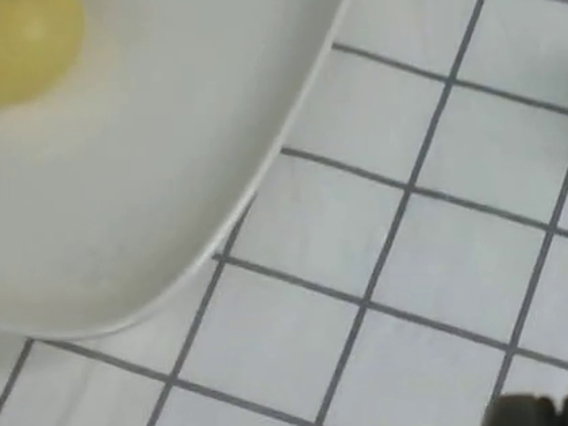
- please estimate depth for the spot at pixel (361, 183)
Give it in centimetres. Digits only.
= 40.1
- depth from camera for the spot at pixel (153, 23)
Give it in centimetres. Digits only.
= 43.2
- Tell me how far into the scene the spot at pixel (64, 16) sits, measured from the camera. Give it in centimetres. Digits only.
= 40.7
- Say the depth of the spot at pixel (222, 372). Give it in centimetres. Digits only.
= 38.9
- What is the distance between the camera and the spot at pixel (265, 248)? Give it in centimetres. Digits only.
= 40.0
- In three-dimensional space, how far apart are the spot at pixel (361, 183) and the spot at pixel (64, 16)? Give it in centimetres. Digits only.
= 10.8
